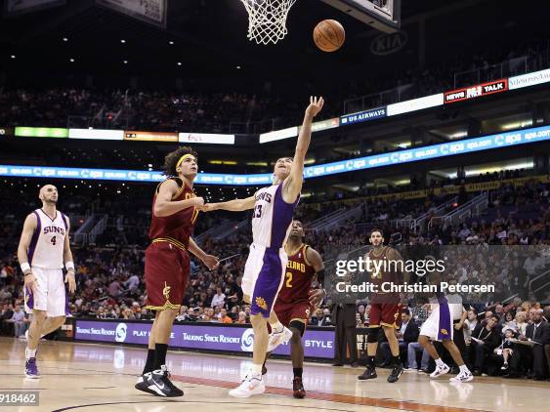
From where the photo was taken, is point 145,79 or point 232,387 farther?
point 145,79

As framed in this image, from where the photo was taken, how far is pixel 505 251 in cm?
1856

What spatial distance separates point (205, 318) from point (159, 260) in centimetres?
1288

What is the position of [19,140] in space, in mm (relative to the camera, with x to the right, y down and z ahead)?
(-14219, -3663, 35936)

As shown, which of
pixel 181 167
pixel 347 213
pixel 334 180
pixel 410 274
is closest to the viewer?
pixel 181 167

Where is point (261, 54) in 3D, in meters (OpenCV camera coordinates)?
(-0.81, -9.02, 38.53)

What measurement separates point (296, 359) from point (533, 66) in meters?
23.0

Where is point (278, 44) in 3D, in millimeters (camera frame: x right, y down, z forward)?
(224, -9301, 37315)

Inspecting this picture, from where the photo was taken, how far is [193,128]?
121ft

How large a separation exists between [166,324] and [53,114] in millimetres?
33459

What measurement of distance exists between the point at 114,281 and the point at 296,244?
21.3 metres

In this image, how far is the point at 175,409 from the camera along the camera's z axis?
15.8 feet

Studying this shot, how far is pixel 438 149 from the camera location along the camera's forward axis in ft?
99.1

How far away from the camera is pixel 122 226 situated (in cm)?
3604

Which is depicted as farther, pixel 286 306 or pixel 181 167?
pixel 286 306

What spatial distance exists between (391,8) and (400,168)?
22361 mm

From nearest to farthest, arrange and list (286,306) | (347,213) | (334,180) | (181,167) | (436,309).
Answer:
(181,167) < (286,306) < (436,309) < (347,213) < (334,180)

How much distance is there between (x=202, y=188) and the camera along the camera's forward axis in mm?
39939

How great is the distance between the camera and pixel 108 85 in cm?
4196

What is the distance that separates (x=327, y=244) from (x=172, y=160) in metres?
20.2

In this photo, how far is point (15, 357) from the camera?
36.7 ft

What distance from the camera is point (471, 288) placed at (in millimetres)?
17270

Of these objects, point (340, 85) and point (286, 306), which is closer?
point (286, 306)
